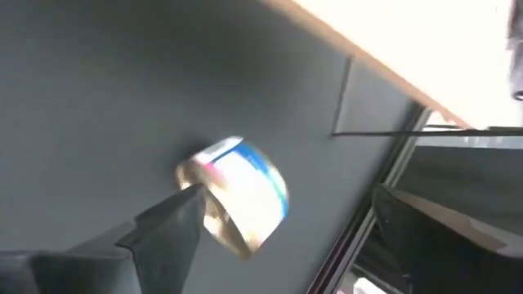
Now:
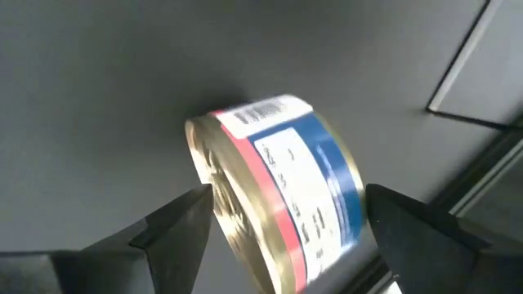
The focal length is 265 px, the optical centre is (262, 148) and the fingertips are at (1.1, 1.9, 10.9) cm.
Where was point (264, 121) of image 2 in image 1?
[218, 151]
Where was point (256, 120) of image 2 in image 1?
[214, 152]
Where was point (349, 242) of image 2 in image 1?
[284, 212]
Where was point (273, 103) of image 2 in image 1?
[223, 141]
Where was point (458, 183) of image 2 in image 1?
[379, 177]
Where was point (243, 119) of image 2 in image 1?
[208, 153]
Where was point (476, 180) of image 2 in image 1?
[387, 174]
